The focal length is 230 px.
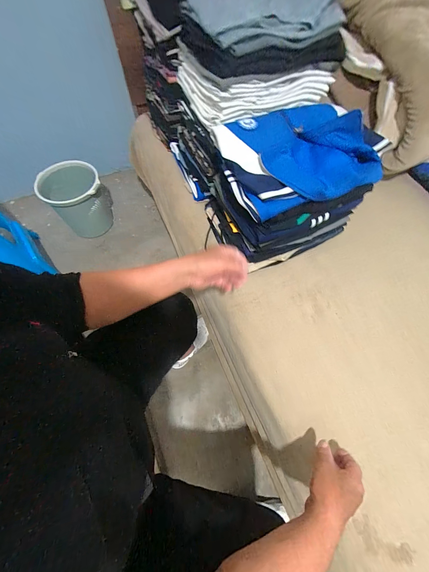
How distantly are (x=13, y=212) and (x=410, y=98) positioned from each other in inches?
64.82

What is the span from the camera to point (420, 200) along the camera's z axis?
77.1 centimetres

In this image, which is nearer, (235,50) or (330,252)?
(235,50)

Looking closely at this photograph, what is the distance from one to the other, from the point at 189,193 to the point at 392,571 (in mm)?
986

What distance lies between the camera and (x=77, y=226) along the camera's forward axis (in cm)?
107.6

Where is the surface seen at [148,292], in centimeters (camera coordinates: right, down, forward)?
(-12.2, 1.1, 43.0)

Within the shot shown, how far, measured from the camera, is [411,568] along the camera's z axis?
411 millimetres

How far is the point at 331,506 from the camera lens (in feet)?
1.102

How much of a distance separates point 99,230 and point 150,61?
685mm

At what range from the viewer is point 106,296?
403 mm

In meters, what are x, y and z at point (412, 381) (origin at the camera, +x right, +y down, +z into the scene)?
(0.465, 0.225, 0.546)

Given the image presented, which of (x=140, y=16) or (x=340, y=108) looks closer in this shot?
(x=340, y=108)

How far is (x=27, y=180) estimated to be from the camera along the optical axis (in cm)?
145.4

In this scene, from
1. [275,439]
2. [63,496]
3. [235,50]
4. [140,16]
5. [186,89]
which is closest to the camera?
[63,496]

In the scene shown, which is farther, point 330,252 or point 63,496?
point 330,252

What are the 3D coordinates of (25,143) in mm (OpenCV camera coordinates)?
(-1014, -765, 1245)

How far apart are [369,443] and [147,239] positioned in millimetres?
1081

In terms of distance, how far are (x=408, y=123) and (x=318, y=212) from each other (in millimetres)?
430

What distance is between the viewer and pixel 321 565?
0.294 m

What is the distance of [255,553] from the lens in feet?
0.980

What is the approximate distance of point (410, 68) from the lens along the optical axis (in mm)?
620

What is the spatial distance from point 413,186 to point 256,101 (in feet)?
1.989

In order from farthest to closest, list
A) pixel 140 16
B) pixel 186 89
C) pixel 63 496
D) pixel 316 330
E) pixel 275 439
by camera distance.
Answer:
pixel 140 16, pixel 186 89, pixel 316 330, pixel 275 439, pixel 63 496
